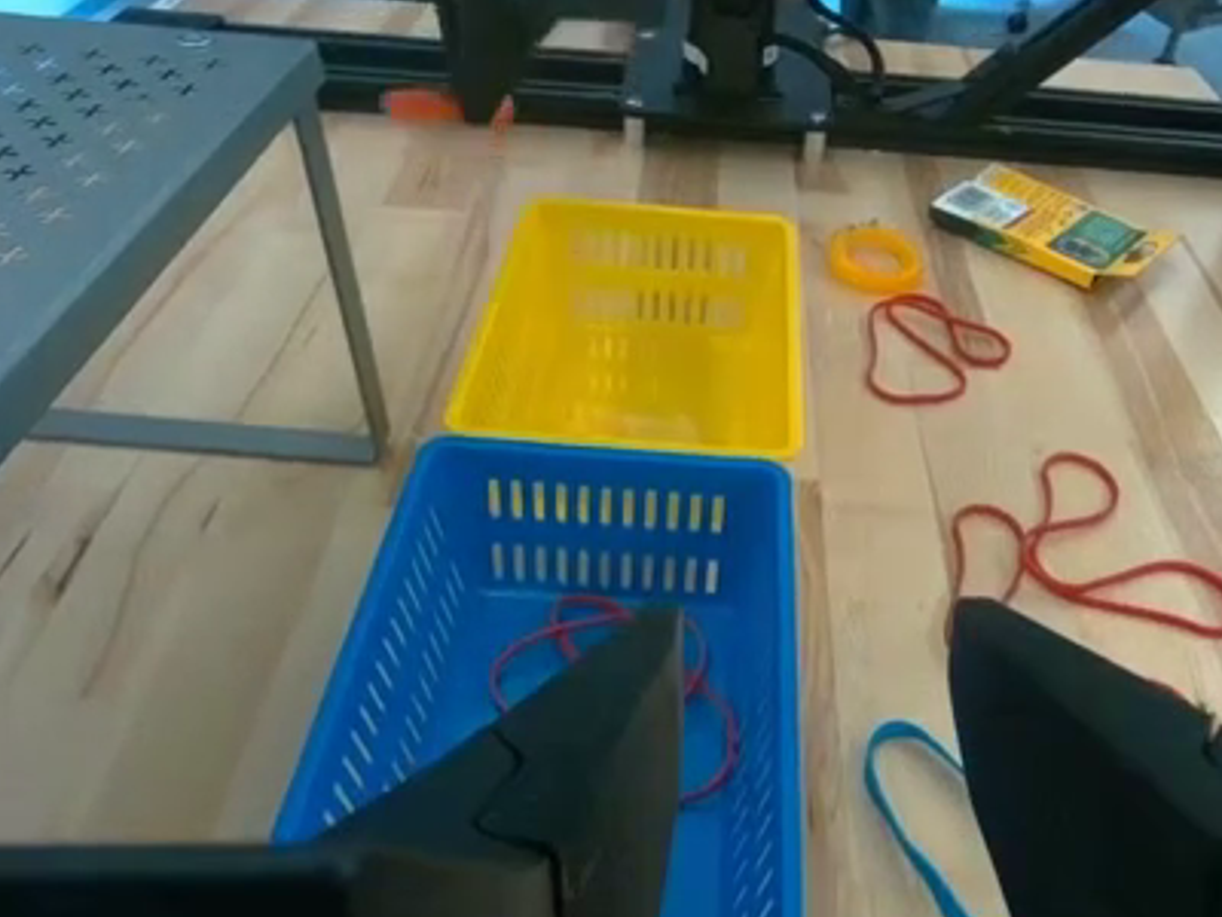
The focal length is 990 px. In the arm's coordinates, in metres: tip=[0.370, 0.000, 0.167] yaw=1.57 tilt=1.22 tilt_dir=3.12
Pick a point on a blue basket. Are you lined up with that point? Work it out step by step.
Blue basket: at (533, 521)
Where the gripper would land if lowered straight down: below the image
Offset right in the image ≈ -0.069 m
Offset up in the image ≈ 0.161 m
Image right, in the arm's axes = (cos(yaw), sin(yaw)) = (cos(1.57), sin(1.57)) = (0.001, 1.000)
Image up, in the arm's axes = (-sin(yaw), cos(yaw)) = (-1.000, 0.001)
Move = offset right × image right + offset up × image up = -0.069 × (0.001, 1.000) + 0.161 × (-1.000, 0.001) = (-0.161, -0.069) m
New position = tip + move = (0.370, 0.000) + (-0.161, -0.069) = (0.209, -0.069) m
Distance to move = √((-0.161)² + (-0.069)²) = 0.175 m
Lined up (within 0.02 m)? 0.175 ≥ 0.02, so no
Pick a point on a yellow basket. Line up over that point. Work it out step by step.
Yellow basket: at (633, 353)
Where the gripper would land if lowered straight down: below the image
Offset right in the image ≈ -0.048 m
Offset up in the image ≈ 0.296 m
Image right, in the arm's axes = (cos(yaw), sin(yaw)) = (cos(1.57), sin(1.57)) = (0.001, 1.000)
Image up, in the arm's axes = (-sin(yaw), cos(yaw)) = (-1.000, 0.001)
Move = offset right × image right + offset up × image up = -0.048 × (0.001, 1.000) + 0.296 × (-1.000, 0.001) = (-0.296, -0.048) m
New position = tip + move = (0.370, 0.000) + (-0.296, -0.048) = (0.074, -0.048) m
Distance to move = √((-0.296)² + (-0.048)²) = 0.300 m
Lined up before the move (within 0.02 m)? 0.300 ≥ 0.02, so no
